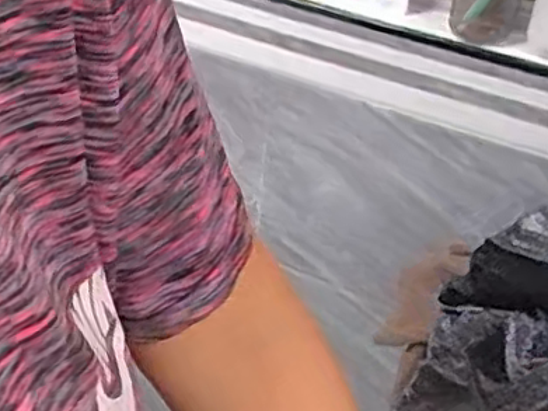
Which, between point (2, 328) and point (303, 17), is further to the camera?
point (303, 17)

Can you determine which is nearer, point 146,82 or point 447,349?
point 146,82

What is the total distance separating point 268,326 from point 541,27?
63.2cm

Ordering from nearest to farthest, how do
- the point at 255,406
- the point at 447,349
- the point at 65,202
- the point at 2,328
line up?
1. the point at 2,328
2. the point at 65,202
3. the point at 255,406
4. the point at 447,349

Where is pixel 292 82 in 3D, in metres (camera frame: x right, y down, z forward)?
(0.024, -0.161, 1.029)

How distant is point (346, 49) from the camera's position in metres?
0.975

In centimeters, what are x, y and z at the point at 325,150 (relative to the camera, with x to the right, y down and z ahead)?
(6.9, -7.2, 104.2)

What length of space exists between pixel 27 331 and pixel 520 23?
757 mm

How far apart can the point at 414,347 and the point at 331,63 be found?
1.255ft

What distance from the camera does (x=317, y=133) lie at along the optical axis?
40.82 inches

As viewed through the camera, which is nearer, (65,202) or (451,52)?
(65,202)

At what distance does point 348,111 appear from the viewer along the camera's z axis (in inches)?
39.28

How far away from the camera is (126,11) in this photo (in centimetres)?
28.6

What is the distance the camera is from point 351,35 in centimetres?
96.6

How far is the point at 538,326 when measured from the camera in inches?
24.42

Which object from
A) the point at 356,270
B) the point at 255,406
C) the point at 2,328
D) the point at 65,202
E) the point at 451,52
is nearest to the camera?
the point at 2,328

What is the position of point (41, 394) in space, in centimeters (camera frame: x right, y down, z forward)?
(-7.5, 6.1, 26.0)

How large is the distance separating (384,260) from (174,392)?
2.230 feet

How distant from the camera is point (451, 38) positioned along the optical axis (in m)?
0.917

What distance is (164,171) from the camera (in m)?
0.323

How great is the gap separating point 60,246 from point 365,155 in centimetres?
75.3

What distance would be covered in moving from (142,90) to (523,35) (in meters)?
0.677

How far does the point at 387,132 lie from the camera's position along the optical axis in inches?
38.51
